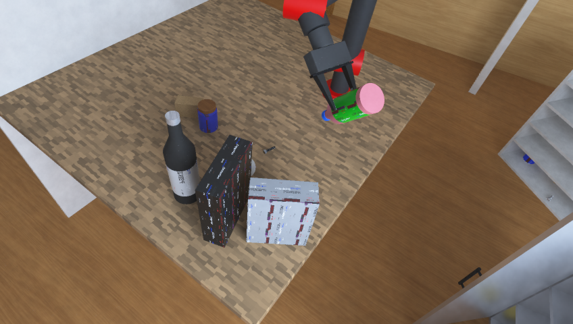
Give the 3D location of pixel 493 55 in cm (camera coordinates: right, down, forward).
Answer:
(143.1, -74.0, 240.2)

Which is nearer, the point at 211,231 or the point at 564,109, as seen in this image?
the point at 211,231

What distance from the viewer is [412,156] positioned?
216.6 centimetres

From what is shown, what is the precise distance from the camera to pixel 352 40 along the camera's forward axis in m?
1.106

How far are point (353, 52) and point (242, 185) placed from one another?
0.601 meters

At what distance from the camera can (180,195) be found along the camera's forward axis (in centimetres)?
92.8

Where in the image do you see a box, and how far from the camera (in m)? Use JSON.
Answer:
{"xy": [281, 210], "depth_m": 0.786}

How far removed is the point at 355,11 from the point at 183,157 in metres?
0.658

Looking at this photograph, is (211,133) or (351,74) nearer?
(351,74)

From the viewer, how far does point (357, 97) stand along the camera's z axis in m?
0.780

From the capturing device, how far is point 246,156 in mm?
815

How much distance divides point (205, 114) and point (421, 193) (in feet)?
4.655

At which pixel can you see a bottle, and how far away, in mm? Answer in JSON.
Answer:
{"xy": [355, 104], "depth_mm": 790}

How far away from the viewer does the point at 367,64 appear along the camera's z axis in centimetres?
148.2

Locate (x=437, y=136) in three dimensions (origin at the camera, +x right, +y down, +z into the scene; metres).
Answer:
(1.005, -0.173, 2.312)

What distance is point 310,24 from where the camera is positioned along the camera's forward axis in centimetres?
82.7

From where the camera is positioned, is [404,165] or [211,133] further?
[404,165]

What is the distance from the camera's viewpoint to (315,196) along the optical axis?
775 millimetres

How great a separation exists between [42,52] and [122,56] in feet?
0.837
